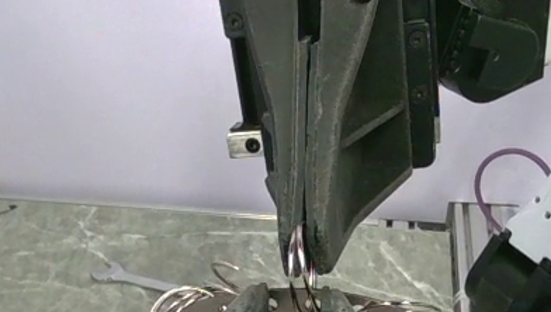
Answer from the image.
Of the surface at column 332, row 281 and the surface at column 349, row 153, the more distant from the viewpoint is the surface at column 332, row 281.
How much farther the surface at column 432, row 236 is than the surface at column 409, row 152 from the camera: 556 mm.
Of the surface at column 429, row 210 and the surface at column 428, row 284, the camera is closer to the surface at column 428, row 284.
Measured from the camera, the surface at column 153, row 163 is 878 mm away.
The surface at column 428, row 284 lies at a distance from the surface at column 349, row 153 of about 552 mm.
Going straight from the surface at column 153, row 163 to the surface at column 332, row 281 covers 326 mm.
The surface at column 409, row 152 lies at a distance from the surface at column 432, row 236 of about 587 mm.
